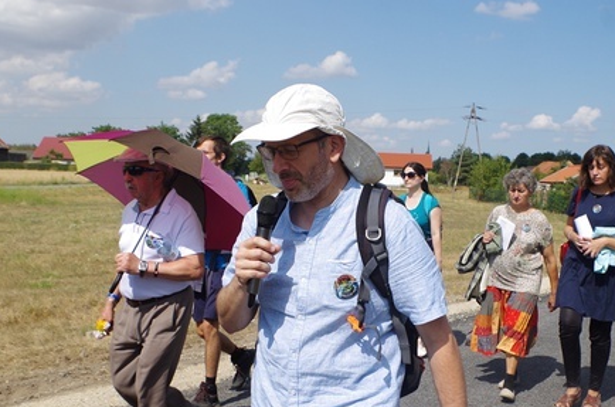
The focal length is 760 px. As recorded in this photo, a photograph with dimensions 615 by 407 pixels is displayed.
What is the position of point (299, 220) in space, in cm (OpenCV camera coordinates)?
(-2, 6, 251)

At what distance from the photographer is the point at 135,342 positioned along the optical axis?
4444mm

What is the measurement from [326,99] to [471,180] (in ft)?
230

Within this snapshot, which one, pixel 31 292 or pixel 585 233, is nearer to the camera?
pixel 585 233

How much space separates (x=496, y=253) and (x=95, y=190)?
47.2 metres

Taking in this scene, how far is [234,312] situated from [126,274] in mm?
2173

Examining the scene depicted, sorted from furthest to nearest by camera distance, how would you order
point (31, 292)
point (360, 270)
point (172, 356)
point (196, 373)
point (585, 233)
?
point (31, 292), point (196, 373), point (585, 233), point (172, 356), point (360, 270)

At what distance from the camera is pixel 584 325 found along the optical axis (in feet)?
30.7

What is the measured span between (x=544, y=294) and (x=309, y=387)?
10.1 m

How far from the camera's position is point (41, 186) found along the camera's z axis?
2127 inches

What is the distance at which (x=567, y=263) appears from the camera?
5947 millimetres

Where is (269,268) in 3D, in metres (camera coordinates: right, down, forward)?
(-0.11, 0.20, 2.32)

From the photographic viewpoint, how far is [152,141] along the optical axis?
4285 millimetres

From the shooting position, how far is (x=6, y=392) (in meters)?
6.27

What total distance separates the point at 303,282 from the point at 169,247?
7.16ft

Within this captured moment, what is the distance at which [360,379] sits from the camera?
92.9 inches

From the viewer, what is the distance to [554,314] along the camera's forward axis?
9.89 meters

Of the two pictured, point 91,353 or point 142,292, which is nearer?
point 142,292

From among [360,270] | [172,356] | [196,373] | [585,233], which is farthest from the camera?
[196,373]

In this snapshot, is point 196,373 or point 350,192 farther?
point 196,373

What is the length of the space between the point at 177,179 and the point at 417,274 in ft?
8.65

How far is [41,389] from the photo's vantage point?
6.35m

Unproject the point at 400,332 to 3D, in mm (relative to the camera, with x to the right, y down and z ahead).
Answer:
(302, 418, 2430)
